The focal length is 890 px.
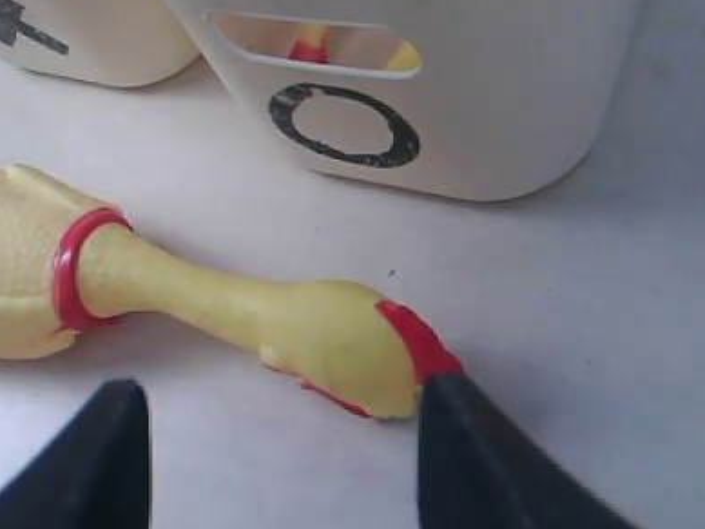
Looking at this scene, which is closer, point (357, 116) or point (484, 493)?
point (484, 493)

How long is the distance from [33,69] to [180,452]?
0.246 metres

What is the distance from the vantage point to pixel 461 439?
0.100 m

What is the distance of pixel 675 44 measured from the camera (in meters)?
0.388

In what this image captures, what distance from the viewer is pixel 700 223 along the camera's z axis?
13.65 inches

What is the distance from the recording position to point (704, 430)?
31.2 centimetres

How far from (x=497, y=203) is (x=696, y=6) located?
4.96 inches

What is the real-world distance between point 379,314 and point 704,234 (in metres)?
0.132

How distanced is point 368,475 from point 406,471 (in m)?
0.014

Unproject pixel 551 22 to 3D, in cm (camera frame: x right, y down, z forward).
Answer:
(6.1, -7.5, 27.8)

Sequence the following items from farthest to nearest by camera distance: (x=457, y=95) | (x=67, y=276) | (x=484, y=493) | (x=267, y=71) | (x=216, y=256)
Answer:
(x=216, y=256) → (x=67, y=276) → (x=267, y=71) → (x=457, y=95) → (x=484, y=493)

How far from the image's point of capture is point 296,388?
0.356 metres

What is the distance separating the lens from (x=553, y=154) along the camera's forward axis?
345mm

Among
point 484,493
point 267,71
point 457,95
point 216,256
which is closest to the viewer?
point 484,493

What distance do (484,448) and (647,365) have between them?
24.5 cm

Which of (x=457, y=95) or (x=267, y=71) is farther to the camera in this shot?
(x=267, y=71)

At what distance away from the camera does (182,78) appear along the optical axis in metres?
0.457

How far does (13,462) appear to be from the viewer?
0.373 meters

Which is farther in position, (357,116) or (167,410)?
(167,410)

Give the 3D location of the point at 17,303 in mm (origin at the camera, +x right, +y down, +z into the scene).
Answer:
(-134, 16, 351)

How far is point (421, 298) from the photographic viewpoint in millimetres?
361

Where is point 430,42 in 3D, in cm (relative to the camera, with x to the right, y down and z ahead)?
(2.4, -6.8, 27.2)

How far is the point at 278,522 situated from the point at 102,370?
0.106 meters
